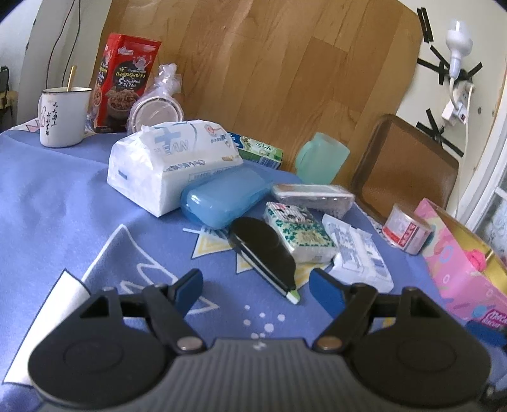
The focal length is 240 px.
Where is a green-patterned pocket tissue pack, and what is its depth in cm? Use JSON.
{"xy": [303, 236], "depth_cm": 21.8}
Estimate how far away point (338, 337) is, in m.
0.062
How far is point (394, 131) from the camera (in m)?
0.474
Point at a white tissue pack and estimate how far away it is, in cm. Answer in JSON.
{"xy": [152, 163], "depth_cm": 18.3}
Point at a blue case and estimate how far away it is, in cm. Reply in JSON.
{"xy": [214, 201], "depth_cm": 20.6}
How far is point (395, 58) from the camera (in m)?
0.395
